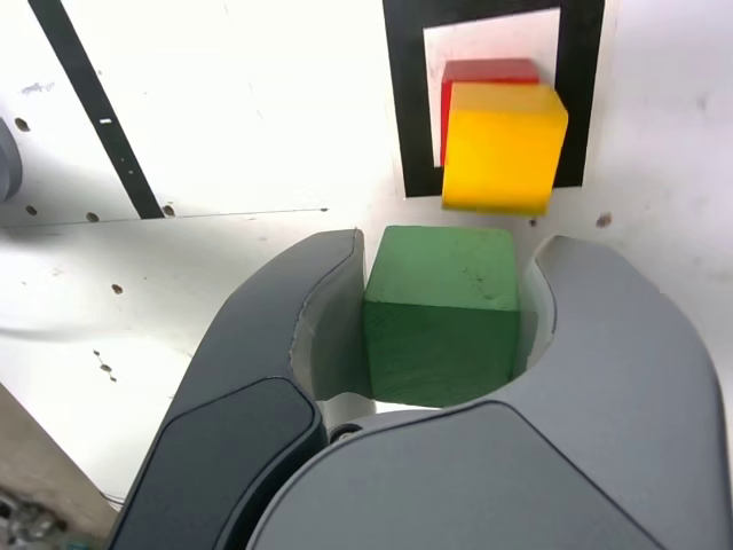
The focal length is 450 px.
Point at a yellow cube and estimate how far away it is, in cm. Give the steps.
Pixel: (507, 128)
Opposite edges: (448, 142), (559, 152)
Size in the image = sqrt((559 - 448)^2 + (152 - 142)^2) = 111 px
Physical size: about 3.8 cm
Depth = focal length * physical size / size in the image = 450 * 3.8 / 111 = 15.4 cm
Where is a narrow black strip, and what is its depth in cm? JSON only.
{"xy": [70, 39], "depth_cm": 24.7}
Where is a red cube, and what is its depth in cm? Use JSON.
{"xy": [499, 71], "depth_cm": 19.4}
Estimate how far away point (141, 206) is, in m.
0.308
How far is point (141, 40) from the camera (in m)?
0.240
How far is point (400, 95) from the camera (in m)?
0.233
